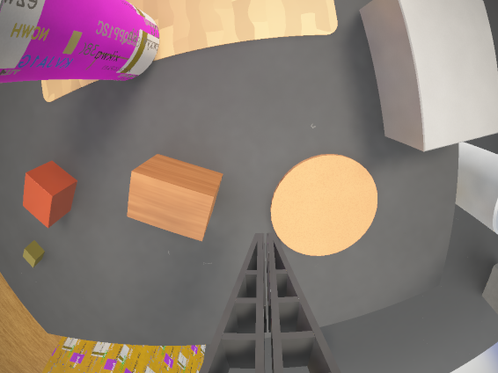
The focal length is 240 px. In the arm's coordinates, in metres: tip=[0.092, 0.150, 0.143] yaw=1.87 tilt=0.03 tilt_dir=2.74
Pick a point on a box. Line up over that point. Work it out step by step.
Box: pixel (433, 66)
Where the gripper would land: (260, 177)
Gap right in the picture: about 0.099 m
Gap up in the picture: about 0.084 m
Picture right, in the arm's axes = (cos(yaw), sin(yaw)) = (cos(1.87), sin(1.87)) = (-0.295, 0.956)
Picture up, in the arm's axes = (-sin(yaw), cos(yaw)) = (-0.956, -0.295)
Move = gap right * picture right + gap up * picture up = 0.099 * (-0.295, 0.956) + 0.084 * (-0.956, -0.295) = (-0.110, 0.070) m
Goal = tip + move = (0.092, 0.150) + (-0.110, 0.070) = (-0.018, 0.220) m
Distance to move = sqrt((-0.110)^2 + 0.070^2) = 0.130 m
Lined up before the move (within 0.02 m)? 0.130 >= 0.02, so no
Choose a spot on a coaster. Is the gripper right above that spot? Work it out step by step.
Coaster: pixel (324, 204)
Where the gripper would land: (260, 177)
Gap right in the picture: about 0.049 m
Gap up in the picture: about -0.022 m
Picture right, in the arm's axes = (cos(yaw), sin(yaw)) = (cos(1.87), sin(1.87)) = (-0.295, 0.956)
Picture up, in the arm's axes = (-sin(yaw), cos(yaw)) = (-0.956, -0.295)
Move = gap right * picture right + gap up * picture up = 0.049 * (-0.295, 0.956) + (-0.022) * (-0.956, -0.295) = (0.007, 0.053) m
Goal = tip + move = (0.092, 0.150) + (0.007, 0.053) = (0.099, 0.203) m
Distance to move = sqrt(0.007^2 + 0.053^2) = 0.053 m
Lined up (within 0.02 m)? 0.053 >= 0.02, so no
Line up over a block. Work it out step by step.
Block: pixel (173, 195)
Where the gripper would land: (260, 177)
Gap right in the picture: about -0.053 m
Gap up in the picture: about 0.005 m, after correcting for the viewing angle (in raw pixels, the point is below the landing spot)
Picture right, in the arm's axes = (cos(yaw), sin(yaw)) = (cos(1.87), sin(1.87)) = (-0.295, 0.956)
Picture up, in the arm's axes = (-sin(yaw), cos(yaw)) = (-0.956, -0.295)
Move = gap right * picture right + gap up * picture up = -0.053 * (-0.295, 0.956) + 0.005 * (-0.956, -0.295) = (0.011, -0.052) m
Goal = tip + move = (0.092, 0.150) + (0.011, -0.052) = (0.103, 0.098) m
Distance to move = sqrt(0.011^2 + (-0.052)^2) = 0.053 m
Lined up before the move (within 0.02 m)? 0.053 >= 0.02, so no
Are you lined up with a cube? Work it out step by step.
Cube: pixel (48, 193)
Where the gripper would land: (260, 177)
Gap right in the picture: about -0.170 m
Gap up in the picture: about 0.006 m, after correcting for the viewing angle (in raw pixels, the point is below the landing spot)
Picture right, in the arm's axes = (cos(yaw), sin(yaw)) = (cos(1.87), sin(1.87)) = (-0.295, 0.956)
Picture up, in the arm's axes = (-sin(yaw), cos(yaw)) = (-0.956, -0.295)
Move = gap right * picture right + gap up * picture up = -0.170 * (-0.295, 0.956) + 0.006 * (-0.956, -0.295) = (0.044, -0.164) m
Goal = tip + move = (0.092, 0.150) + (0.044, -0.164) = (0.136, -0.014) m
Distance to move = sqrt(0.044^2 + (-0.164)^2) = 0.170 m
Lined up (within 0.02 m)? 0.170 >= 0.02, so no
